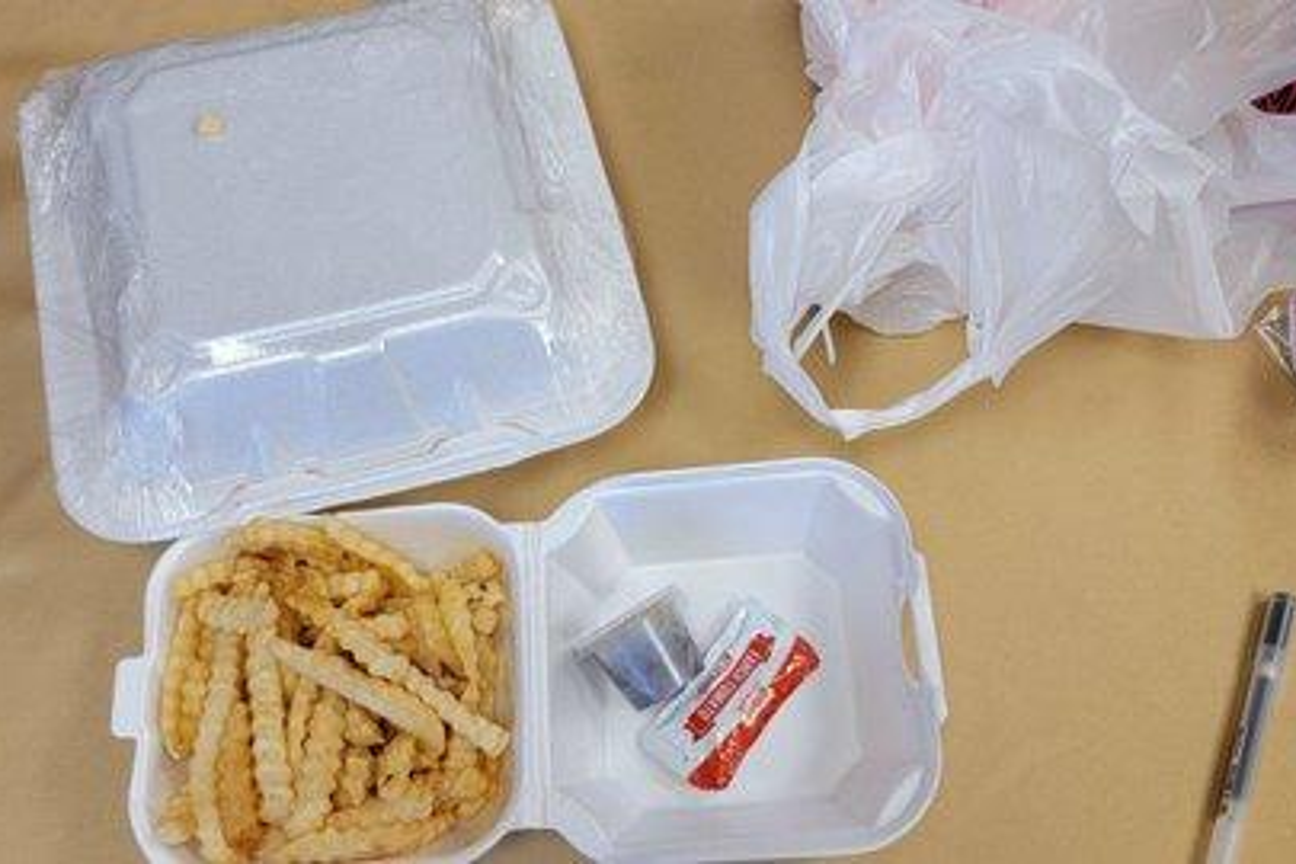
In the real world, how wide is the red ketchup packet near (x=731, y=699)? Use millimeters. 34mm
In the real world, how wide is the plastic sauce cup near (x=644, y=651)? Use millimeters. 48mm
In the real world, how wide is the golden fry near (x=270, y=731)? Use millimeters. 12mm
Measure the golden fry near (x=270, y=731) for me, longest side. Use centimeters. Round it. 8cm
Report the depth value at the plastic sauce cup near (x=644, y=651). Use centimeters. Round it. 71cm
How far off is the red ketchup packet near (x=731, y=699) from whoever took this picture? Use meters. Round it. 0.70m
